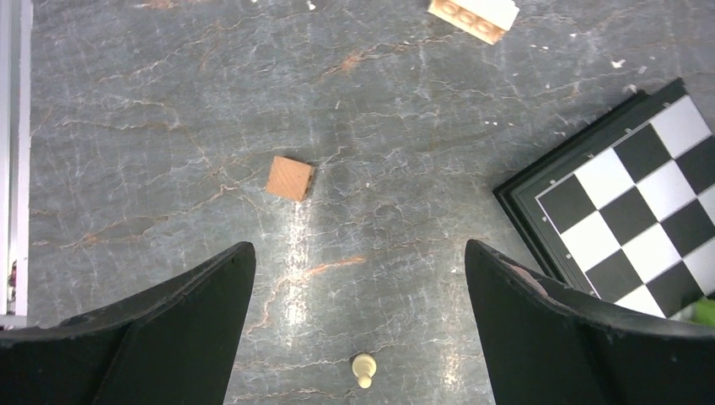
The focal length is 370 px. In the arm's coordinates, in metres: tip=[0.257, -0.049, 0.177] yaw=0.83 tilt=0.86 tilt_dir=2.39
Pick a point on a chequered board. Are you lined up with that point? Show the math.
Chequered board: at (629, 208)
Spot straight below the gripper: (358, 221)
Error right in the picture ≈ 0.212 m
Error up in the picture ≈ 0.010 m
Picture right, in the arm's axes = (cos(yaw), sin(yaw)) = (cos(0.83), sin(0.83)) = (0.675, 0.738)
Picture up, in the arm's axes = (-sin(yaw), cos(yaw)) = (-0.738, 0.675)
Move = error right × picture right + error up × picture up = 0.212 × (0.675, 0.738) + 0.010 × (-0.738, 0.675) = (0.136, 0.163) m
Goal = tip + move = (0.257, -0.049) + (0.136, 0.163) = (0.393, 0.114) m
Distance to move = √(0.136² + 0.163²) = 0.212 m
Lined up (within 0.02 m)? 0.212 ≥ 0.02, so no
